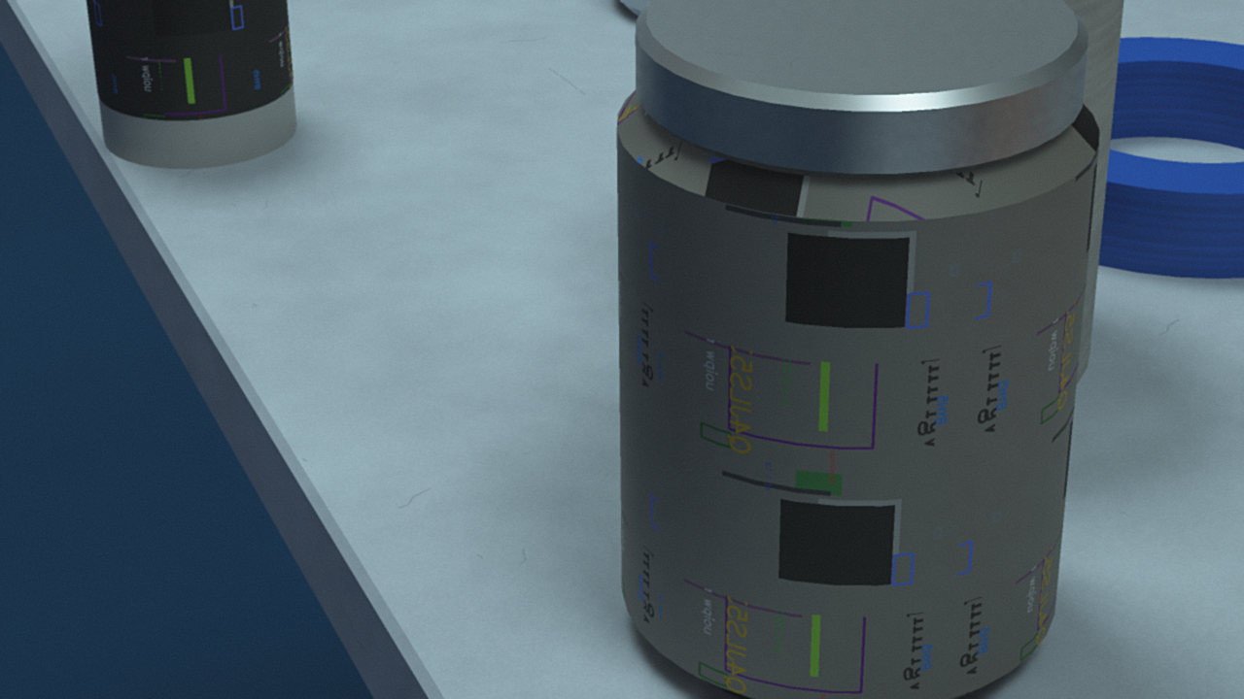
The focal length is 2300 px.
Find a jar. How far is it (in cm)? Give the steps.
Pixel: (850, 337)
Edges: (619, 349), (1079, 349)
Size in the image = 1079 - 619 = 460 px
Actual size ~ 8.3 cm
Depth = focal length * actual size / size in the image = 2300 * 8.3 / 460 = 41.5 cm
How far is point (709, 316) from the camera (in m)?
0.40
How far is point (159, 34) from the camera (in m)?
0.65
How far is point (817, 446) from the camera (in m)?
0.40
